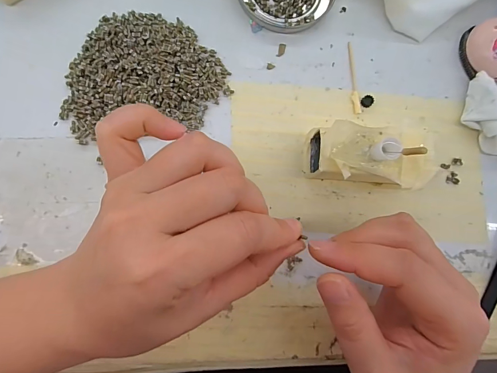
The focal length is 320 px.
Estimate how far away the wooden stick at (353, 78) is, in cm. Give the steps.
Endpoints: (349, 41), (357, 114)
Actual size ≈ 5.7 cm
Size in pixels = √((357 - 349)² + (114 - 41)²) = 73 px
Distance = focal length × actual size / size in pixels = 320 × 5.7 / 73 = 25.0 cm
